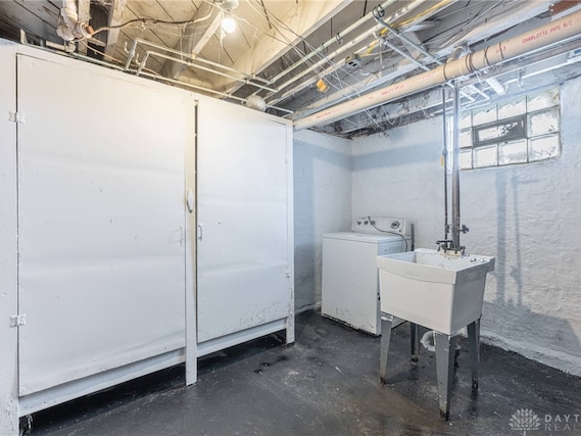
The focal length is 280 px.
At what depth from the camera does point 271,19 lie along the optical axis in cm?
175

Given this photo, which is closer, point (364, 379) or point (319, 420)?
point (319, 420)

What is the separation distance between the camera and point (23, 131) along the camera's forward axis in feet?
4.56

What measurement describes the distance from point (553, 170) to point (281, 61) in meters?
2.24

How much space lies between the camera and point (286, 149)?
7.88 feet

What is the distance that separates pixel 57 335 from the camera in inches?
58.1

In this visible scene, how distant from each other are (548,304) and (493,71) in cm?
178

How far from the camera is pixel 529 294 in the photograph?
218 cm

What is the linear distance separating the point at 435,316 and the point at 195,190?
170 cm

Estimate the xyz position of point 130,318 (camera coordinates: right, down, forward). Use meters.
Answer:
(-0.96, 0.60, 1.68)

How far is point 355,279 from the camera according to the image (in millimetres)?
2675

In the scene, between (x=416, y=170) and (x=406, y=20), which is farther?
(x=416, y=170)

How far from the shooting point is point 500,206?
7.68 feet

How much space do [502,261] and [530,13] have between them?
1832 mm

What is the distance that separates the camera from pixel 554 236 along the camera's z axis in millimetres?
2058

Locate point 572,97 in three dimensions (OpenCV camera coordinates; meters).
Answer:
(2.04, -0.87, 1.96)

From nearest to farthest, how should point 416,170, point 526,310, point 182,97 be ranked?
point 182,97
point 526,310
point 416,170

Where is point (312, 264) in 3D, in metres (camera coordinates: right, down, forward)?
(0.27, 0.56, 3.28)

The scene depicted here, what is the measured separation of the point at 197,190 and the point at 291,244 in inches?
36.7

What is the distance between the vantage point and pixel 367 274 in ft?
8.46

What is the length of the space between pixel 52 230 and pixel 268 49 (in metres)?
1.68

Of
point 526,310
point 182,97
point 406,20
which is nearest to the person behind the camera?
point 406,20

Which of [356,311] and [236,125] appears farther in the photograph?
[356,311]
